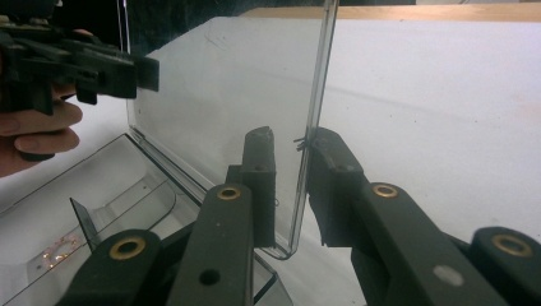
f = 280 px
Which of these is closer to the viewer: point [412, 93] or point [73, 60]? Return JSON.
Answer: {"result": "point [73, 60]"}
Which of these is closer to the viewer: point [59, 170] or point [374, 97]? Return JSON.
Answer: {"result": "point [374, 97]"}
If I'm looking through this camera, how far away is point [148, 170] (millimetres)? Return JSON.
Answer: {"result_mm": 241}
Camera distance of point [474, 86] (millimetres)? Return JSON.
Answer: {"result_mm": 218}
Depth reading at point [359, 101] (millimetres)? Return JSON.
Answer: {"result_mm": 243}
